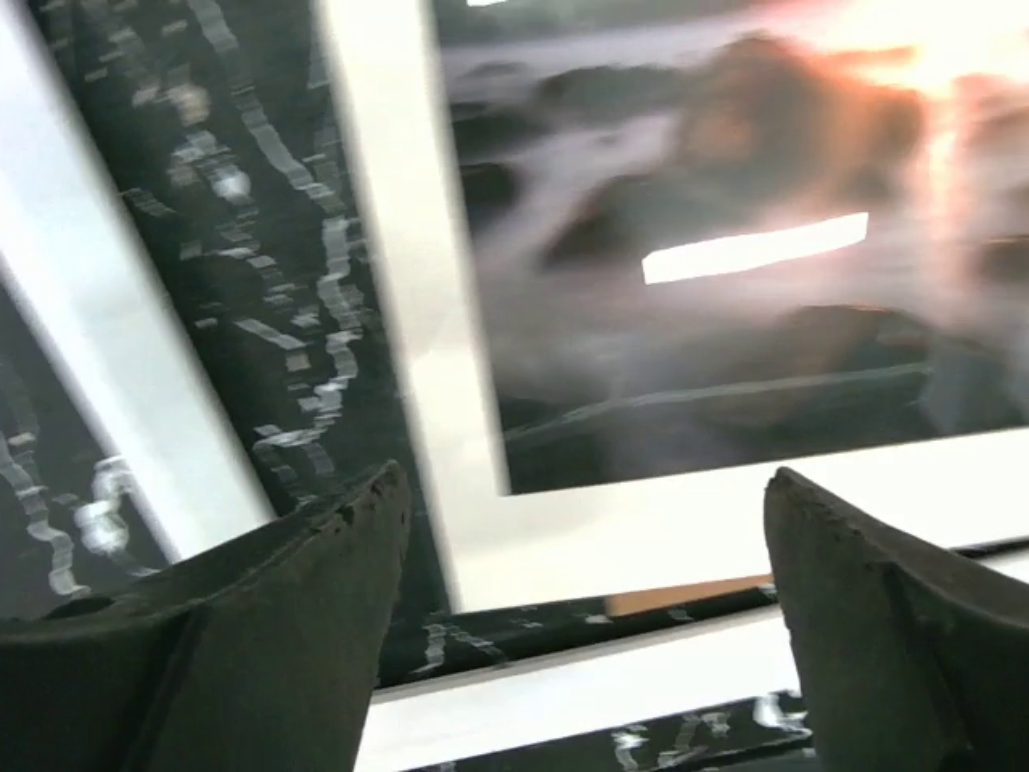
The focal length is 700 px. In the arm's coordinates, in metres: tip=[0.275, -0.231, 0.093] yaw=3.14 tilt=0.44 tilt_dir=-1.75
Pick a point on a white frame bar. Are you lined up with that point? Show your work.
White frame bar: at (23, 172)
Where the gripper would land: (567, 342)
Offset right in the picture ~ -0.142 m
Offset up in the picture ~ 0.055 m
Picture right, in the arm's axes = (cos(yaw), sin(yaw)) = (cos(3.14), sin(3.14)) = (-1.000, 0.002)
Picture up, in the arm's axes = (-sin(yaw), cos(yaw)) = (-0.002, -1.000)
Move = offset right * picture right + offset up * picture up = -0.142 * (-1.000, 0.002) + 0.055 * (-0.002, -1.000) = (0.142, -0.055) m
Target = tip + move = (0.275, -0.231) + (0.142, -0.055) = (0.417, -0.286) m
Length of the move = sqrt(0.142**2 + (-0.055)**2) = 0.152 m
Lined up (within 0.02 m)? 0.152 >= 0.02, so no
